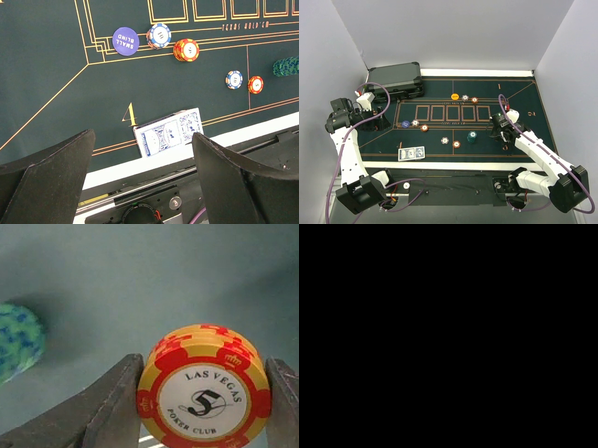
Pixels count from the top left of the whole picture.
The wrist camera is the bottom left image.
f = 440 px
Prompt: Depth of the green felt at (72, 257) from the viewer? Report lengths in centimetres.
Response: 23.6 cm

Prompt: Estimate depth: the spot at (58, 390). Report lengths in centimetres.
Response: 26.7 cm

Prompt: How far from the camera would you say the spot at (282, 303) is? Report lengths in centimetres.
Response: 21.9 cm

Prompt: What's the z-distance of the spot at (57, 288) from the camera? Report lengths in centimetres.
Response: 24.4 cm

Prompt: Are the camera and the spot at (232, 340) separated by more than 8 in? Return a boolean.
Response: false

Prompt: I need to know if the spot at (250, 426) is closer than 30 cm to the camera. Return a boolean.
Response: true

